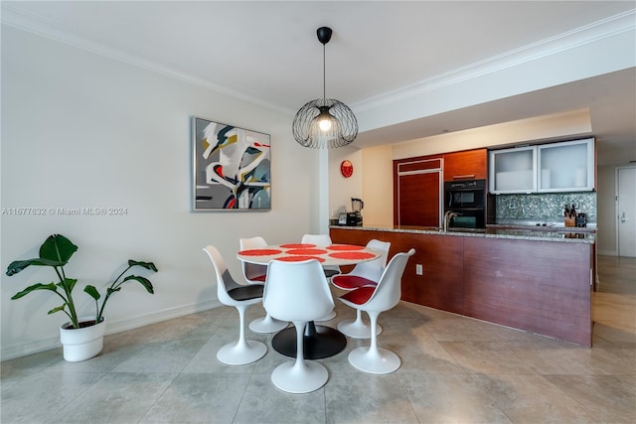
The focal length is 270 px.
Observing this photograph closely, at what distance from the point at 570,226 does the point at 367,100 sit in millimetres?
3416

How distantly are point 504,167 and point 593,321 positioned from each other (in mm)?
2528

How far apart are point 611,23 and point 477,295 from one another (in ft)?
8.12

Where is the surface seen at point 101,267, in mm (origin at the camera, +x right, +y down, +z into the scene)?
(-1943, 500, 2457)

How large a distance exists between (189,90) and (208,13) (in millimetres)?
1147

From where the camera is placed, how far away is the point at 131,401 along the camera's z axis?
163 centimetres

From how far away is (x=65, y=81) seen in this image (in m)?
2.28

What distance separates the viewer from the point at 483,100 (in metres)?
2.69

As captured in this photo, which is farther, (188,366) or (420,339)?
(420,339)

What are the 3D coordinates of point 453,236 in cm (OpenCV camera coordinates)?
(149, 27, 299)

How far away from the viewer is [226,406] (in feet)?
5.23

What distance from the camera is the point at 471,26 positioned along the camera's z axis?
214 centimetres

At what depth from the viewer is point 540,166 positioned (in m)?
4.18

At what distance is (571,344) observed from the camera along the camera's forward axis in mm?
2295

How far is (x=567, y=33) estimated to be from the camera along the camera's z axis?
85.9 inches

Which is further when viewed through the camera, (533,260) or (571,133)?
(571,133)

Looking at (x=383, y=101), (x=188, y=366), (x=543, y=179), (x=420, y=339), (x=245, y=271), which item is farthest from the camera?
(x=543, y=179)

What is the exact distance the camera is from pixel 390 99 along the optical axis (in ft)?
11.1

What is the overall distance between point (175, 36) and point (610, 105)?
4.16 m

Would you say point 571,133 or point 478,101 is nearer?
point 478,101

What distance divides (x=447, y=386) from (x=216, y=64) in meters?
3.33

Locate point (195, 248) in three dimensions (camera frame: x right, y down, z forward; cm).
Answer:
(-137, 41, 305)

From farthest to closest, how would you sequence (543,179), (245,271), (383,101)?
(543,179) > (383,101) > (245,271)
